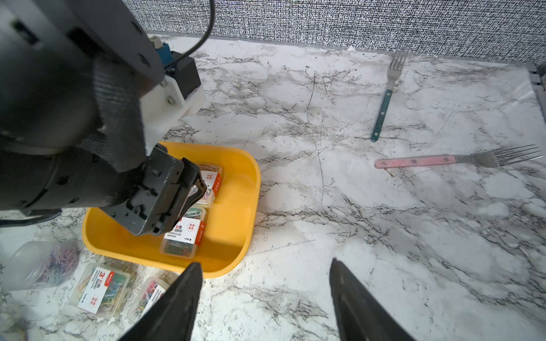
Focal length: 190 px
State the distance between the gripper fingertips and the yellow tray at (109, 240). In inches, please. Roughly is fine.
12 inches
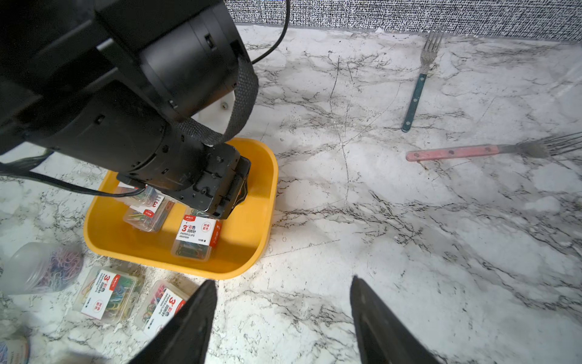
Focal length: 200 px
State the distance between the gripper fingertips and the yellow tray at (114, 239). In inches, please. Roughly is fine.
12 inches
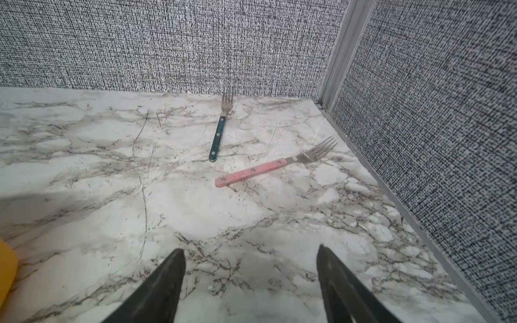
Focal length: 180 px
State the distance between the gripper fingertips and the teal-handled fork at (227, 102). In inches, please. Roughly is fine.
15 inches
